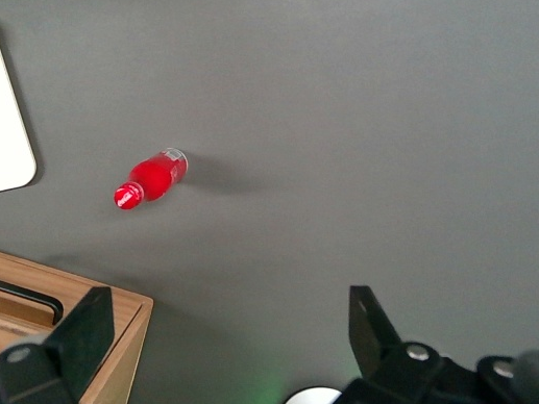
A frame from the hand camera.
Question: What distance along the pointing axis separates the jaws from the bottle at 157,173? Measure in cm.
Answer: 33.7

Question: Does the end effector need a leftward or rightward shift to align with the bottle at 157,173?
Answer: left

